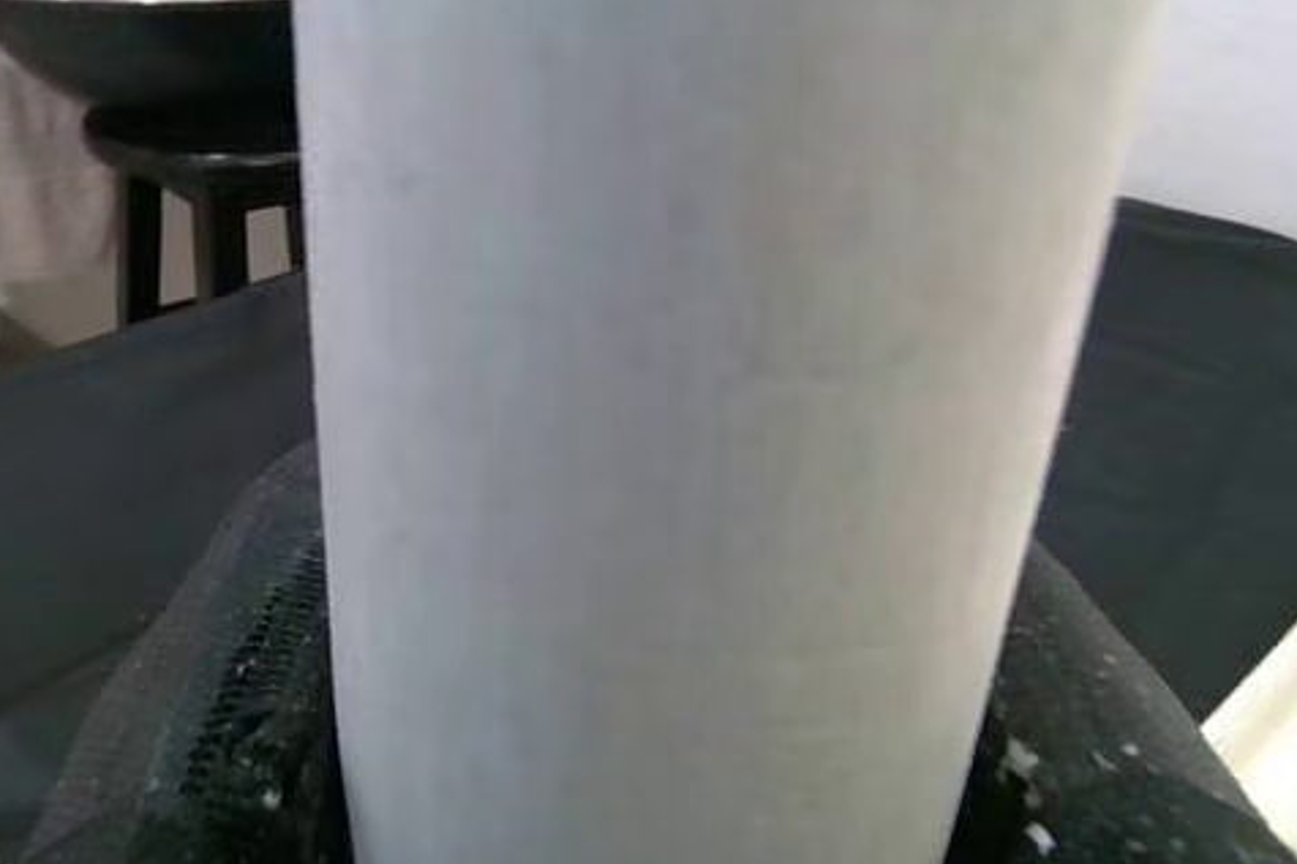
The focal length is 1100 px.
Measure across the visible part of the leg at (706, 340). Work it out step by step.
Actual span ≈ 4.1 cm
Endpoints: (311, 340), (1080, 340)
Span in the image = 1080 - 311 = 769 px
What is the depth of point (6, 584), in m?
0.293
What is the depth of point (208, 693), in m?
0.062
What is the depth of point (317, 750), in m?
0.061
